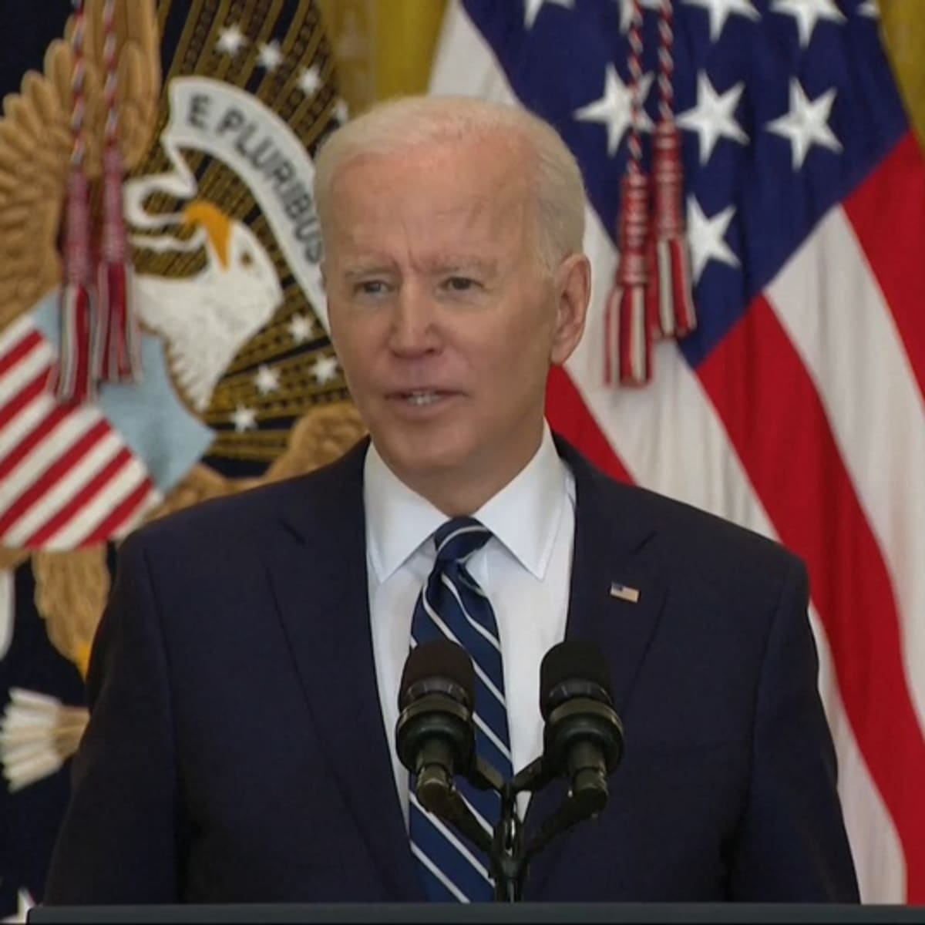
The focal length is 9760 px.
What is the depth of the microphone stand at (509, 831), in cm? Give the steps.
Opposite edges: (415, 793), (607, 793)
Actual size across the view ~ 12.3 cm
Apparent size = 607 - 415 = 192 px
Depth = focal length * actual size / apparent size = 9760 * 12.3 / 192 = 625.2 cm
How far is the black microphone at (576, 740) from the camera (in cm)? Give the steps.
Opposite edges: (579, 642), (585, 818)
Actual size across the view ~ 11.3 cm
Apparent size = sqrt((585 - 579)**2 + (818 - 642)**2) = 176 px
Depth = focal length * actual size / apparent size = 9760 * 11.3 / 176 = 626.6 cm
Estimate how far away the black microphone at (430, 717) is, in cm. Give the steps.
Opposite edges: (436, 639), (435, 814)
Actual size across the view ~ 11.2 cm
Apparent size = sqrt((436 - 435)**2 + (814 - 639)**2) = 175 px
Depth = focal length * actual size / apparent size = 9760 * 11.2 / 175 = 624.6 cm
